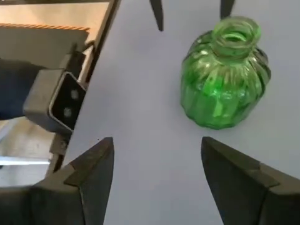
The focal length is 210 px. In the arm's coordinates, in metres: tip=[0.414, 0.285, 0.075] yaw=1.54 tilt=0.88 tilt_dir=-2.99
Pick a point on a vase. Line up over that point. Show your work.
Vase: pixel (224, 74)
Going straight down, the gripper lands at: (169, 175)
Gap right in the picture ≈ 0.045 m
Gap up in the picture ≈ 0.050 m
Picture right, in the arm's axes = (cos(yaw), sin(yaw)) = (cos(1.54), sin(1.54)) = (0.031, 1.000)
Picture up, in the arm's axes = (-sin(yaw), cos(yaw)) = (-1.000, 0.031)
Move = gap right · picture right + gap up · picture up = 0.045 · (0.031, 1.000) + 0.050 · (-1.000, 0.031) = (-0.049, 0.047) m
Target = tip + move = (0.414, 0.285) + (-0.049, 0.047) = (0.365, 0.332) m
Distance to move = √((-0.049)² + 0.047²) = 0.068 m
Lined up before the move (within 0.02 m)? 0.068 ≥ 0.02, so no
